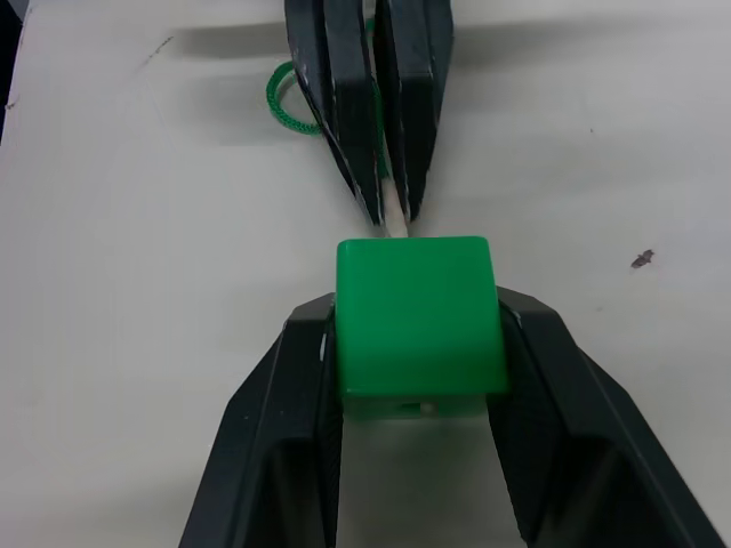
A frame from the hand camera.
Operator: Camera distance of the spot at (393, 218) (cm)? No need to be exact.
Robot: Close to 11 centimeters.
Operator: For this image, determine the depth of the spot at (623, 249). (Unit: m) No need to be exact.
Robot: It's roughly 0.11 meters from the lens.
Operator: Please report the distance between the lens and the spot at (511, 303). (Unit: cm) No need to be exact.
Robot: 8 centimeters or so.
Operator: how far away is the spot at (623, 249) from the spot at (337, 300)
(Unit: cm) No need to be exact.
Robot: It comes to 8 centimeters.
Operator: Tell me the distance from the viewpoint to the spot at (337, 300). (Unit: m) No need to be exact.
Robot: The depth is 0.08 meters.
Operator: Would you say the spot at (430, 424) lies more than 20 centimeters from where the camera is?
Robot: no
